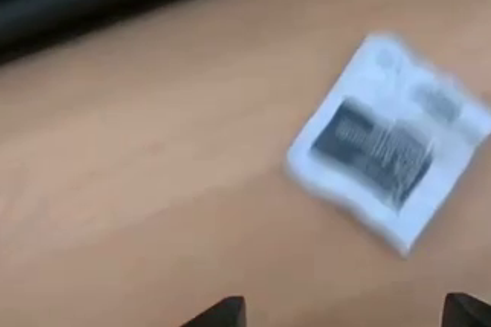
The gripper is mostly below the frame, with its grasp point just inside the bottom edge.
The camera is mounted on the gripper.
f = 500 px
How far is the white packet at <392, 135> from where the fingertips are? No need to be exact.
Roughly 3 in.
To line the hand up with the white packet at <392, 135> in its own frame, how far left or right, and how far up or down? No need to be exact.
1 in right, then 1 in up.
